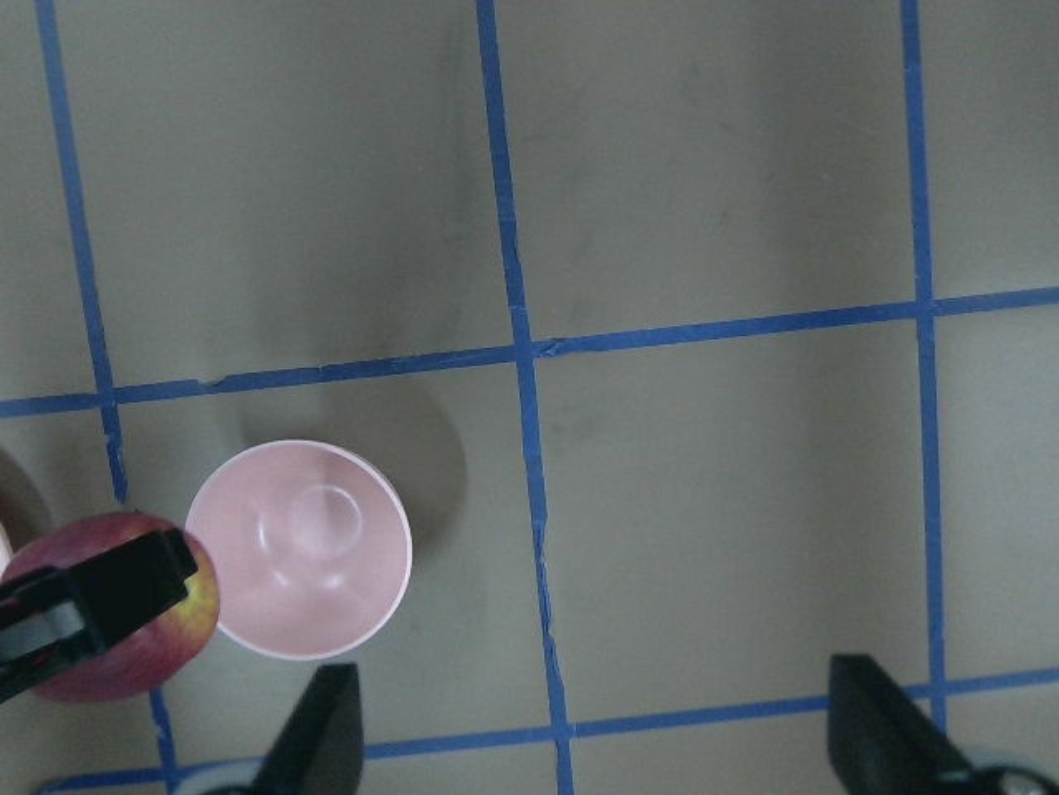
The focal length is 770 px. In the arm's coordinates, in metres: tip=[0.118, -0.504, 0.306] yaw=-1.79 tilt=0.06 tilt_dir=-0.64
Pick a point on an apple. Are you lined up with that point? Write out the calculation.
Apple: at (167, 641)
Going straight down, the gripper lands at: (546, 471)
Error right in the picture ~ -0.165 m
Error up in the picture ~ -0.049 m
Picture right, in the arm's axes = (cos(yaw), sin(yaw)) = (cos(-1.79), sin(-1.79)) = (-0.217, -0.976)
Picture up, in the arm's axes = (-sin(yaw), cos(yaw)) = (0.976, -0.217)
Move = error right * picture right + error up * picture up = -0.165 * (-0.217, -0.976) + (-0.049) * (0.976, -0.217) = (-0.012, 0.172) m
Goal = tip + move = (0.118, -0.504) + (-0.012, 0.172) = (0.106, -0.332) m
Length of the move = sqrt((-0.012)**2 + 0.172**2) = 0.172 m
Lined up (within 0.02 m)? 0.172 >= 0.02, so no
